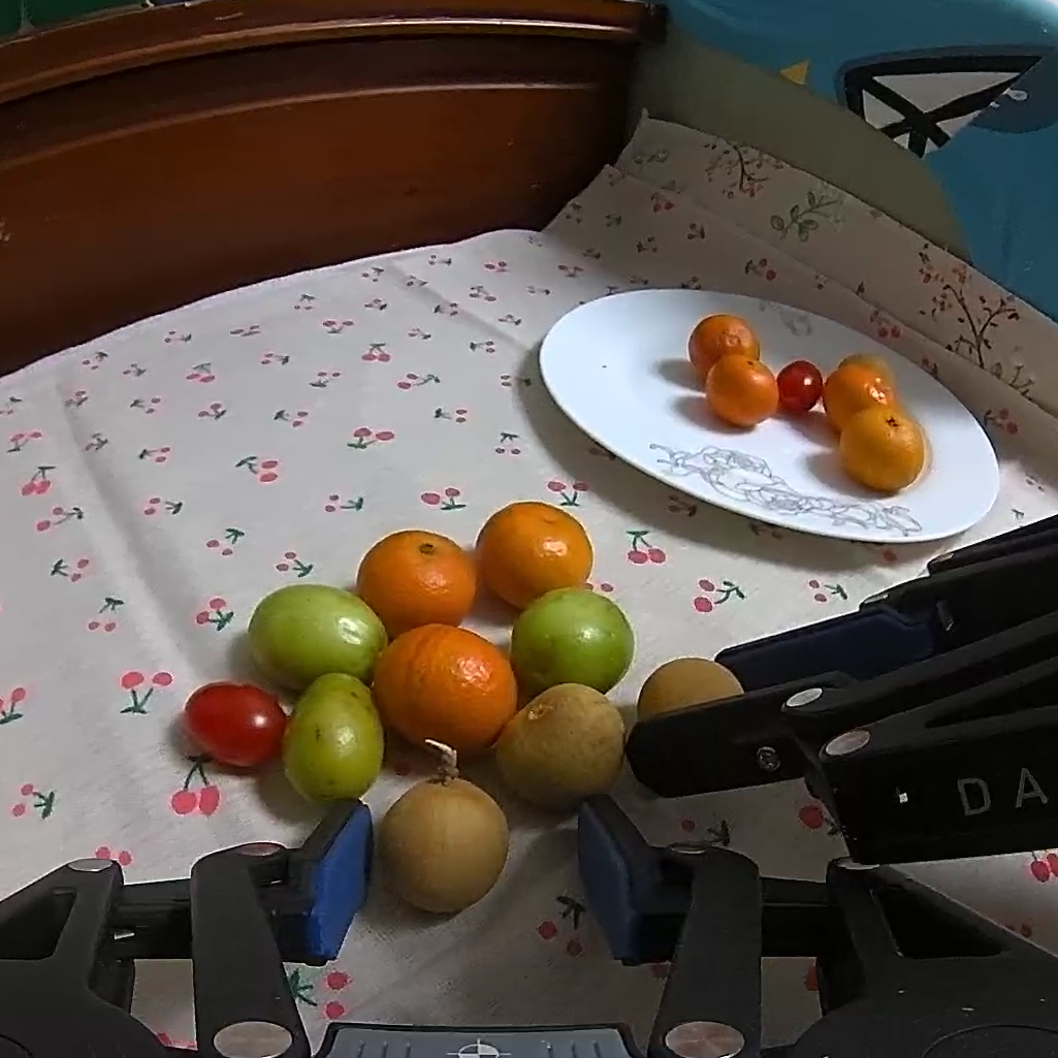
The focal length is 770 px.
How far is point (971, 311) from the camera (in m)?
0.287
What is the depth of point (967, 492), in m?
0.256
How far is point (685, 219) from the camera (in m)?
0.391
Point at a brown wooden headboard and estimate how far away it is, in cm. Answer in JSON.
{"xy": [52, 190], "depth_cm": 28.8}
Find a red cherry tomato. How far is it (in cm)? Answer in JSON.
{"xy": [234, 720], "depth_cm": 17.0}
